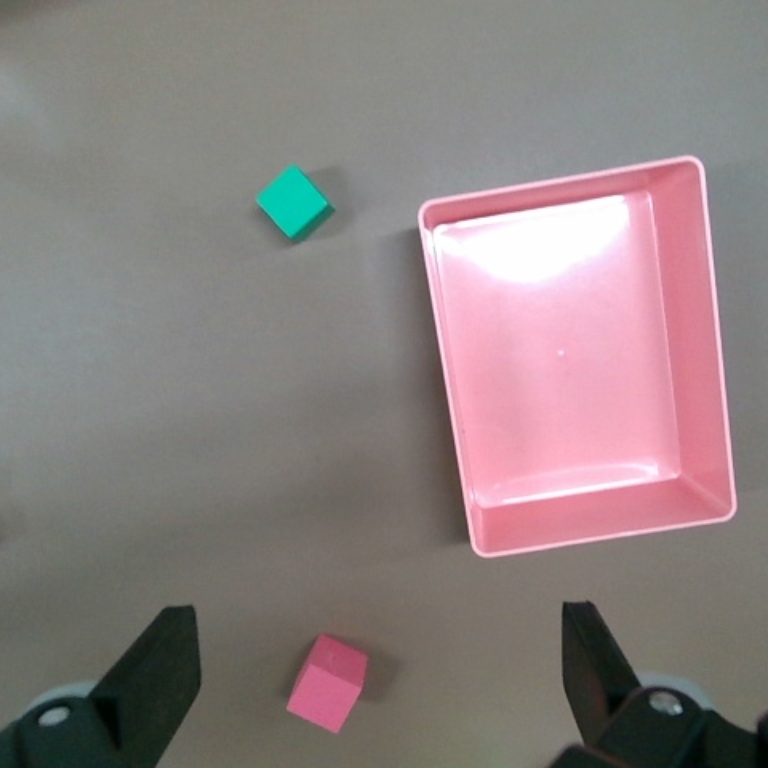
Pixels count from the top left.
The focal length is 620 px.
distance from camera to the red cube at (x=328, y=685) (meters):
0.641
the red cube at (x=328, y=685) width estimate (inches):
2.6
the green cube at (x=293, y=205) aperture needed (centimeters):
5.3
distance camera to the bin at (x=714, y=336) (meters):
0.541
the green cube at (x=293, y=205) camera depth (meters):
0.572
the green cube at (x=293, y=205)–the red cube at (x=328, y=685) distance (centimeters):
48.4
